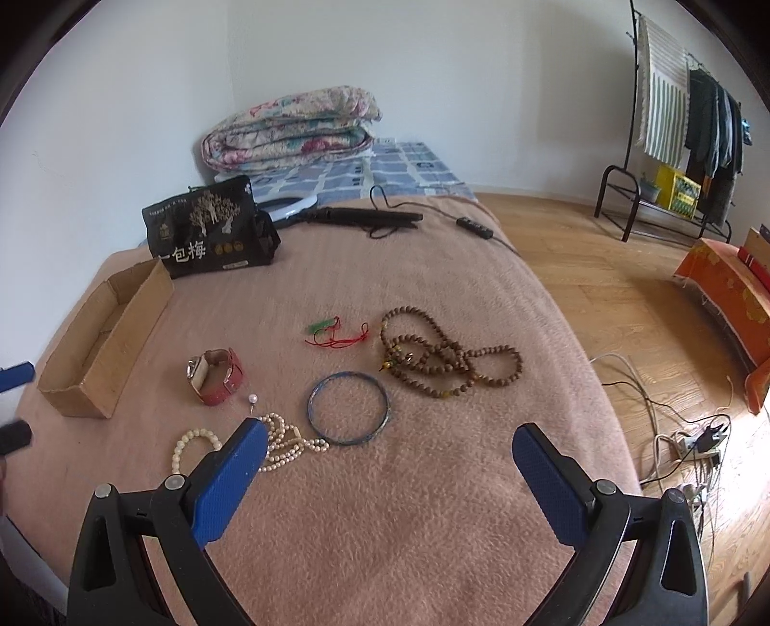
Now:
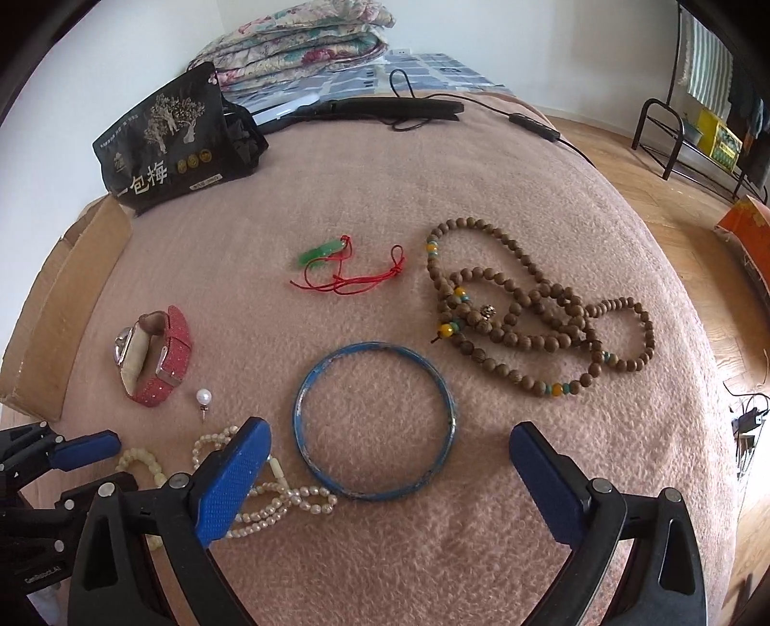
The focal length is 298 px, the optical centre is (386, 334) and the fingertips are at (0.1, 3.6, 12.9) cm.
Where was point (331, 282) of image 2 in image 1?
[328, 342]
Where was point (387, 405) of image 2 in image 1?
[356, 400]
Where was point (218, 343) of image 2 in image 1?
[261, 372]
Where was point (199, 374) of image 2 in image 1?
[249, 388]
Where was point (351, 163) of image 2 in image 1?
[340, 266]
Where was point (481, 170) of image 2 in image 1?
[423, 272]
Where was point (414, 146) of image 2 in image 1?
[382, 253]
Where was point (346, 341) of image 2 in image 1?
[336, 371]
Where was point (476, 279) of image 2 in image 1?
[406, 340]
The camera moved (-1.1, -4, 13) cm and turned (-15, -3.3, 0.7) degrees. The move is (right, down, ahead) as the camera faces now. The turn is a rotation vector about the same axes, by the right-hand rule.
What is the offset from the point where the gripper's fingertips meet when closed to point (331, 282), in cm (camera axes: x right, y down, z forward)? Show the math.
Same point in image 1: (328, 342)
Lens distortion: small
Corrected for the turn = (328, 342) rotated by (15, 3.3, -0.7) degrees = (344, 264)
Disparity in y = 264 − 282 = -18 px
Pixels from centre = 264 − 334 = -70 px
Depth = (focal length × move down − pixels from centre × move ahead) ÷ disparity = (298 × (-4) − (-70) × 13) ÷ (-18) = (-1192 − (-910)) ÷ (-18) = -282 ÷ (-18) = 15.7 cm
Right of the camera = (x − centre x) × depth ÷ focal length = (331 − 386) × 15.7 ÷ 298 = -2.9 cm
Down from the camera = (y − centre y) × depth ÷ focal length = (282 − 334) × 15.7 ÷ 298 = -2.7 cm
From the fingertips = (right, down, depth) − fingertips = (-2.9, -2.7, 15.7) − (0.1, 3.6, 12.9) = (-3.0, -6.3, 2.8) cm
Would closing now pinch that exact spot? no
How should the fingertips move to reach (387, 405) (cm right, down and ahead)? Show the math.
Same point in image 1: (356, 400)
Lens distortion: small
Corrected for the turn = (356, 400) rotated by (15, 3.3, -0.7) degrees = (374, 321)
Disparity in y = 321 − 405 = -84 px
Pixels from centre = 321 − 334 = -13 px
Depth = (focal length × move down − pixels from centre × move ahead) ÷ disparity = (298 × (-4) − (-13) × 13) ÷ (-84) = (-1192 − (-169)) ÷ (-84) = -1023 ÷ (-84) = 12.2 cm
Right of the camera = (x − centre x) × depth ÷ focal length = (387 − 386) × 12.2 ÷ 298 = 0.0 cm
Down from the camera = (y − centre y) × depth ÷ focal length = (405 − 334) × 12.2 ÷ 298 = 2.9 cm
From the fingertips = (right, down, depth) − fingertips = (0.0, 2.9, 12.2) − (0.1, 3.6, 12.9) = (-0.1, -0.7, -0.7) cm
Would closing now pinch that exact spot? yes
